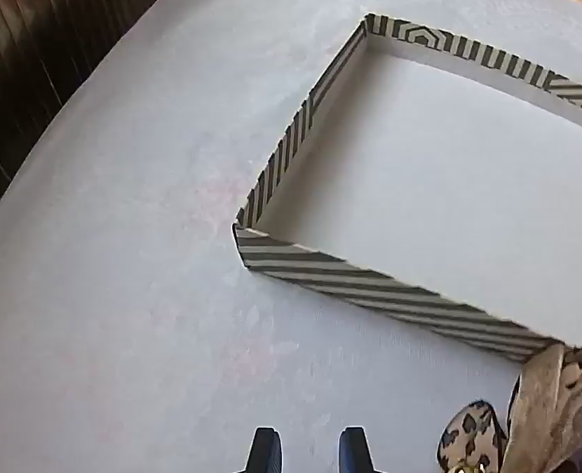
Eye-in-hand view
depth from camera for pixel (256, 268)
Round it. roughly 21 centimetres
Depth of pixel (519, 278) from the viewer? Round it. roughly 21 centimetres
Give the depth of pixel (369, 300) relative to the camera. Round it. roughly 19 centimetres
